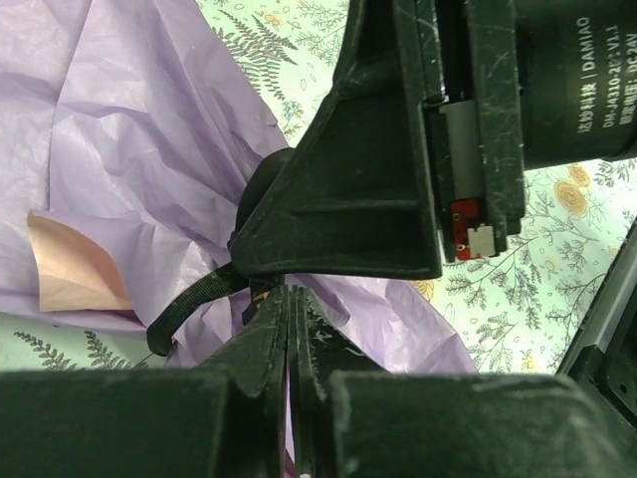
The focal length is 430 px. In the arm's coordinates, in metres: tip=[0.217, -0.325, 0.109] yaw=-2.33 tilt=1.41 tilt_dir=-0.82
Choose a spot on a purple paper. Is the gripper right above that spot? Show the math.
Purple paper: pixel (71, 110)
Spot straight below the gripper: (232, 364)
Offset right in the picture ≈ -0.102 m
Offset up in the picture ≈ 0.106 m
Picture right, in the arm's axes = (cos(yaw), sin(yaw)) = (cos(-2.33), sin(-2.33)) = (-0.688, -0.725)
Picture up, in the arm's axes = (-sin(yaw), cos(yaw)) = (0.725, -0.688)
Move = offset right × picture right + offset up × picture up = -0.102 × (-0.688, -0.725) + 0.106 × (0.725, -0.688) = (0.147, 0.001) m
New position = tip + move = (0.217, -0.325) + (0.147, 0.001) = (0.364, -0.324) m
Distance to move = √(0.147² + 0.001²) = 0.147 m
Lined up (within 0.02 m)? 0.147 ≥ 0.02, so no
